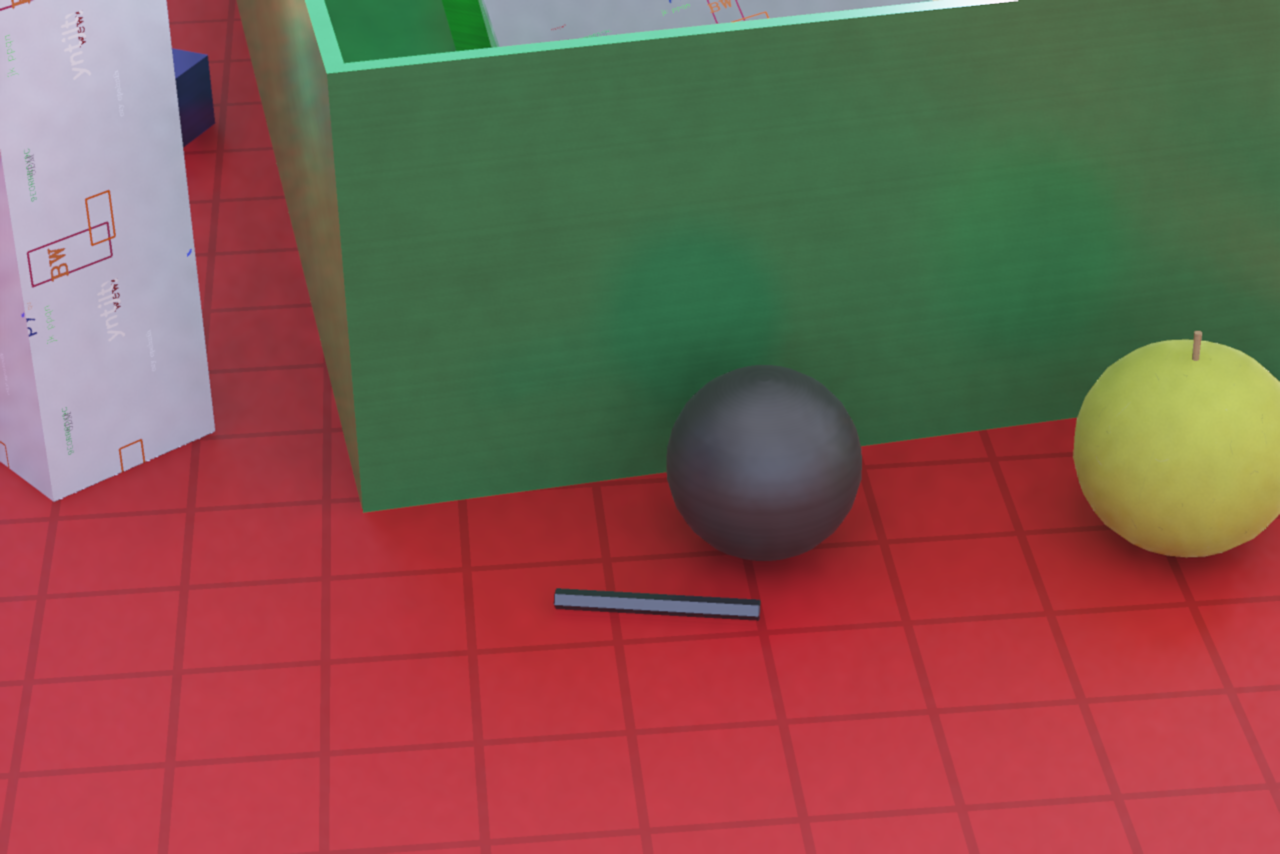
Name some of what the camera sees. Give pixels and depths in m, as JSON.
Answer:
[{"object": "ball", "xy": [764, 463], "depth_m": 0.924}]

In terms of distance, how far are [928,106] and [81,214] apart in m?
0.29

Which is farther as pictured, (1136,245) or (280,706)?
(1136,245)

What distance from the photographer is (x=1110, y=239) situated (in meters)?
1.00

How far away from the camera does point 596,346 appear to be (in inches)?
38.65

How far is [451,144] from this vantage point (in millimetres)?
929

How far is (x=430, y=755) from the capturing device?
0.88 metres

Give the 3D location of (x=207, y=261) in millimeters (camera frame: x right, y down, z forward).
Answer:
(-178, -68, 1157)

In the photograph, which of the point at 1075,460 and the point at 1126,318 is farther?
the point at 1126,318

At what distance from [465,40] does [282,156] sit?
137 mm

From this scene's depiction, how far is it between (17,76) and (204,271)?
0.23 meters

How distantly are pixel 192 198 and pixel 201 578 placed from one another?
11.34 inches

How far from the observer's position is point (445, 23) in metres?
1.35

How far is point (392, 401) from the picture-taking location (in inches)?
38.40

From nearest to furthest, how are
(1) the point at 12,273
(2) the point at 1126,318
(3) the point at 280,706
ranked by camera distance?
1. (3) the point at 280,706
2. (1) the point at 12,273
3. (2) the point at 1126,318

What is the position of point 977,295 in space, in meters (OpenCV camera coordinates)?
(0.121, -0.047, 1.005)

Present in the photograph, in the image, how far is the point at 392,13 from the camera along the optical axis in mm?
1362

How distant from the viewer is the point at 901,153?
0.97 metres
